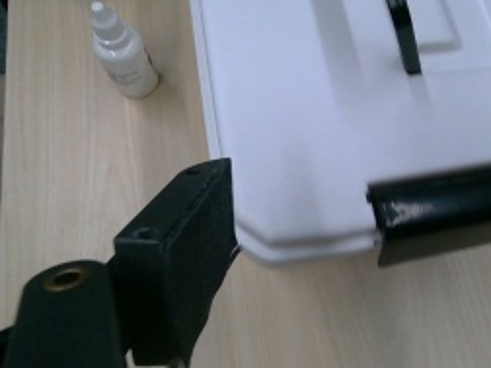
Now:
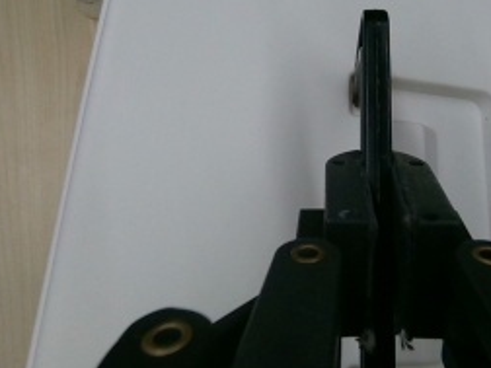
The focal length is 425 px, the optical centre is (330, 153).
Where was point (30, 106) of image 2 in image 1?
[52, 208]
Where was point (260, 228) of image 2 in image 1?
out of view
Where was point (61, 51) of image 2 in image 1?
[91, 138]
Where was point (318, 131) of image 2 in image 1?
out of view
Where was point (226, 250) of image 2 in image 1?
out of view
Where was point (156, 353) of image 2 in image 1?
on the gripper
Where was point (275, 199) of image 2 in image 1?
out of view
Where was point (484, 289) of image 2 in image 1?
on the gripper
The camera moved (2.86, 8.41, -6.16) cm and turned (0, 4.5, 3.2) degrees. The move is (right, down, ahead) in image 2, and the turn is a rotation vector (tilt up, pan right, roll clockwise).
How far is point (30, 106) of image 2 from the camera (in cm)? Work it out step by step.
Match in image 1: (52, 208)
Lens distortion: small
Without the rotation = (52, 208) rotated by (0, -4.5, -3.2) degrees = (5, 228)
Shift in y = 228 − 106 = 122 px
Pixels from centre = 228 − 153 = 75 px
Depth = (focal length × move down − pixels from centre × move ahead) ÷ shift = (425 × 8.41 − 75 × (-6.16)) ÷ 122 = (3574.25 − (-462)) ÷ 122 = 4036.25 ÷ 122 = 33.1 cm
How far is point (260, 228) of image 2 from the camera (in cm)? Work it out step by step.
Match in image 1: out of view, so can't triangulate
Estimated depth ≈ 10.6 cm
